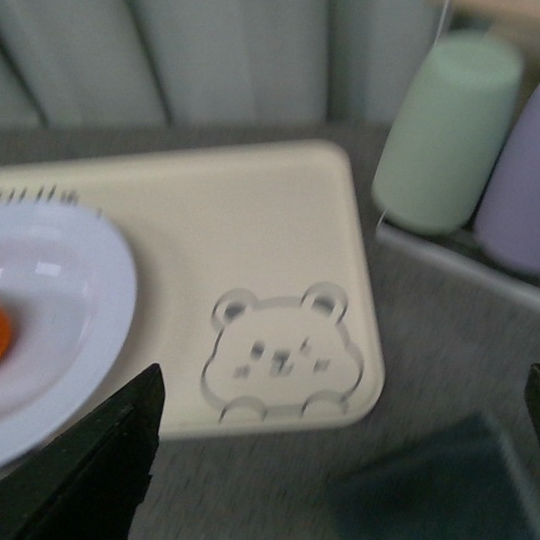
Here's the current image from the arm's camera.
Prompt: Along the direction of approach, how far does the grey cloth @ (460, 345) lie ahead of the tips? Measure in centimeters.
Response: 18.2

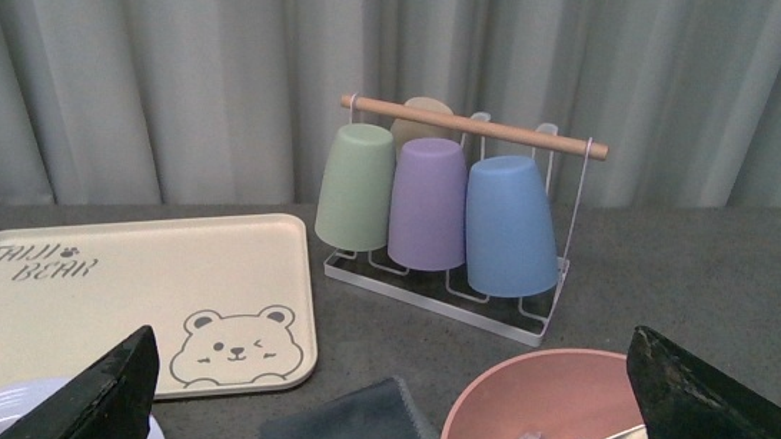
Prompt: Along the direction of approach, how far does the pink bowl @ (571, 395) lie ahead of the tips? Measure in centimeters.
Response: 19.1

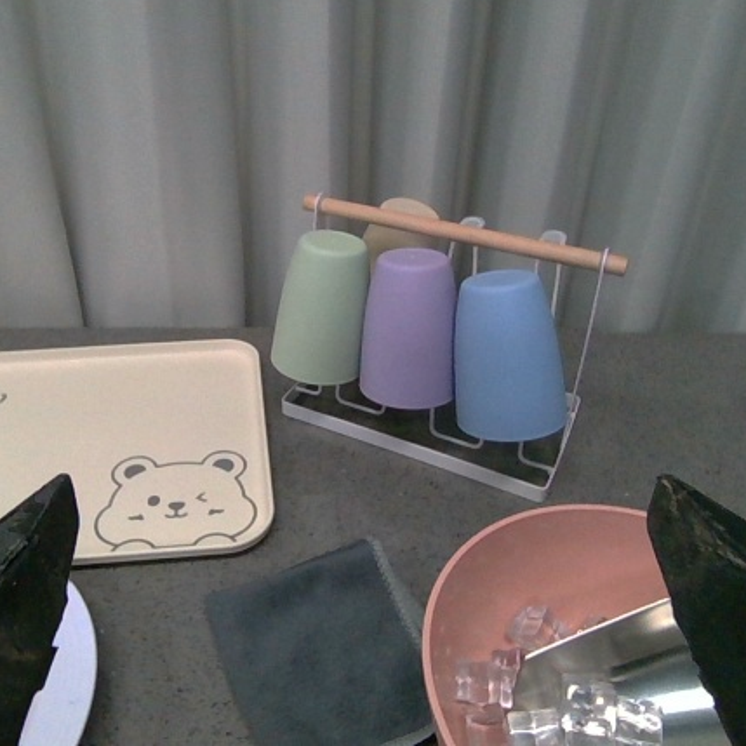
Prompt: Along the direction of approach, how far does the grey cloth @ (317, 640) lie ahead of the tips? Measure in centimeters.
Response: 18.5

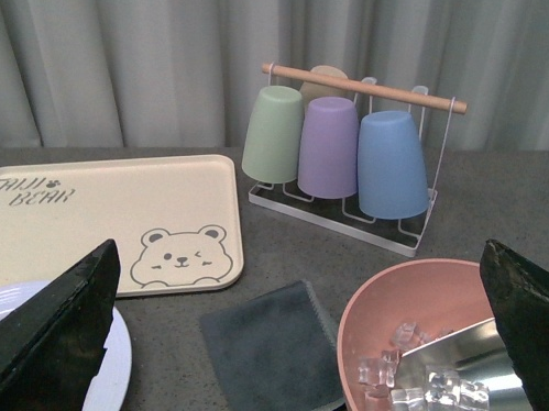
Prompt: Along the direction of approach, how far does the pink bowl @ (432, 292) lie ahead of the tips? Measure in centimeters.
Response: 19.1

